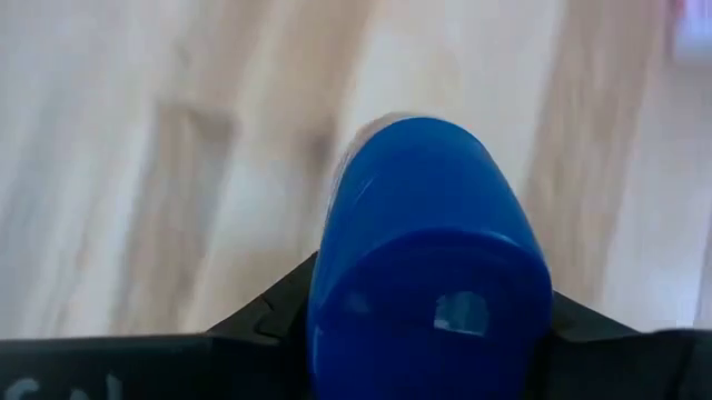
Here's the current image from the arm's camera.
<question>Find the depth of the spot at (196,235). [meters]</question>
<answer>0.158 meters</answer>
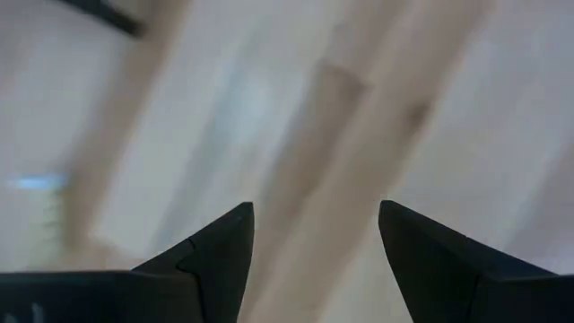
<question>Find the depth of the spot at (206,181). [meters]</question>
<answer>0.203 meters</answer>
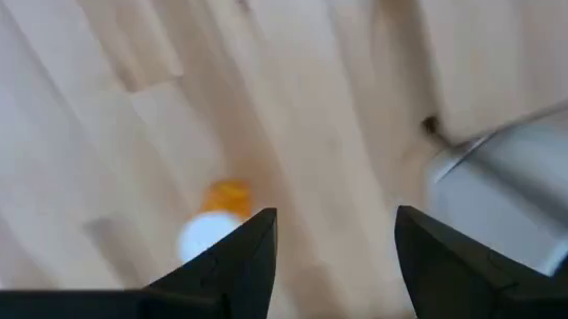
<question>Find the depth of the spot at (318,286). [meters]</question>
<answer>0.314 meters</answer>
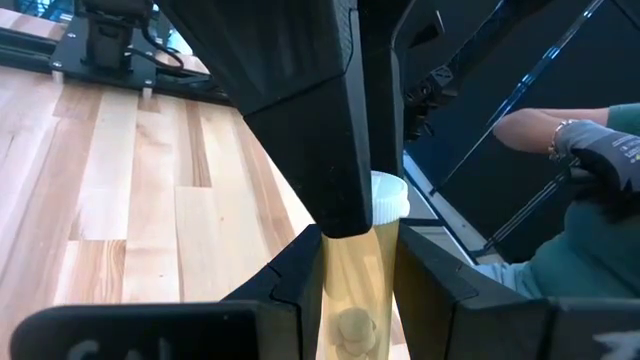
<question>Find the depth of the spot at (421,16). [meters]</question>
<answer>0.113 meters</answer>
